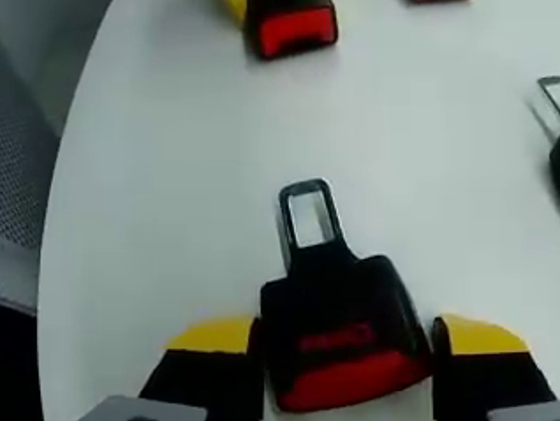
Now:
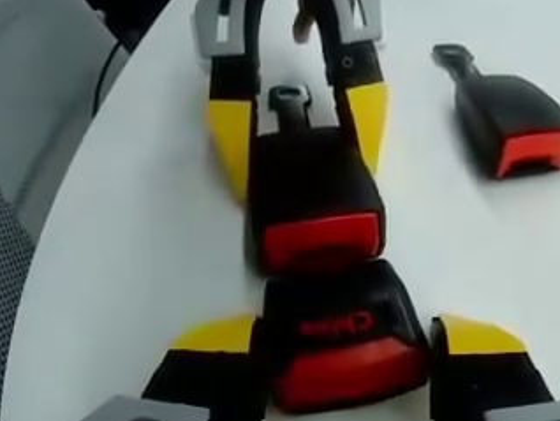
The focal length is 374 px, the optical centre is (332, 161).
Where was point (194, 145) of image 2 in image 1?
[196, 4]
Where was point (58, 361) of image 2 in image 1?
[100, 146]
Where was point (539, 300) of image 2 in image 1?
[446, 68]
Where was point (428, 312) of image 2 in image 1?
[365, 71]
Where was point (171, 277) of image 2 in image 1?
[188, 74]
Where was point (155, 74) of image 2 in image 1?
out of view
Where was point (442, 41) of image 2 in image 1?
out of view
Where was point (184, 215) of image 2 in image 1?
[193, 42]
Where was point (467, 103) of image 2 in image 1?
out of view
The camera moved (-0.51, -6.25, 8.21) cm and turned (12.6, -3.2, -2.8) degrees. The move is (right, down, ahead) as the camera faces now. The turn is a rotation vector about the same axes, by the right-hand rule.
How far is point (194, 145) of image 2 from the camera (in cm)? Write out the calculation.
Same point in image 1: (196, 4)
Lens distortion: too large to triangulate
Depth: about 23.2 cm
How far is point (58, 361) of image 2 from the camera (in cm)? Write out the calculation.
Same point in image 1: (100, 146)
Lens distortion: too large to triangulate
Depth: about 11.5 cm
